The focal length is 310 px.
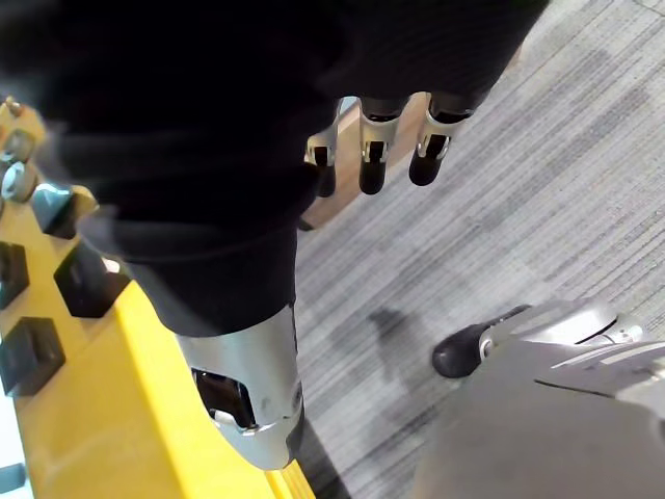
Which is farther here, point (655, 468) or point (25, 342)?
point (25, 342)

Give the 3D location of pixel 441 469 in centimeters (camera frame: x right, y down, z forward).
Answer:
(4.8, 8.7, 13.1)

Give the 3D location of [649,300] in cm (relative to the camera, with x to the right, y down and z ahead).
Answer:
(48.2, 5.9, 46.1)

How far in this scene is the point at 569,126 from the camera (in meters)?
0.55

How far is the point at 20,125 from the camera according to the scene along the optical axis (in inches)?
31.99

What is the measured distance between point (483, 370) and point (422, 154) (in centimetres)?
14.6

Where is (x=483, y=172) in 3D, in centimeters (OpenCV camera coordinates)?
(29.4, -16.5, 58.4)

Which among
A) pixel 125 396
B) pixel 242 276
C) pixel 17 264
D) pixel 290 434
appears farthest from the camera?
pixel 17 264

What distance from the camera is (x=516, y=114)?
58.4 cm

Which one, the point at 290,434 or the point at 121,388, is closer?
the point at 290,434

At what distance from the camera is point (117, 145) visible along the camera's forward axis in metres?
0.04

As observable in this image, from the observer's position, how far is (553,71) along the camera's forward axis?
57.5 centimetres

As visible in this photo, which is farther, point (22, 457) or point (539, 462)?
point (22, 457)

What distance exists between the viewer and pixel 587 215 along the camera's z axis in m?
0.51

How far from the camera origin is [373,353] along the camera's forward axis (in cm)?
59.1

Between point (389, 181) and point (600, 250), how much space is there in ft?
1.21

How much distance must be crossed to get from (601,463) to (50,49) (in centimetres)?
15.1

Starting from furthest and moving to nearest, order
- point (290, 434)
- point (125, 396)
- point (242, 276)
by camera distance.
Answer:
point (125, 396)
point (290, 434)
point (242, 276)

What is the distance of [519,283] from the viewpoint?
527 mm

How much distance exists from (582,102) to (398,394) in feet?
1.99

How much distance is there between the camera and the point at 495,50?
5.9 centimetres

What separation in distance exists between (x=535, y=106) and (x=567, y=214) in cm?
21.2
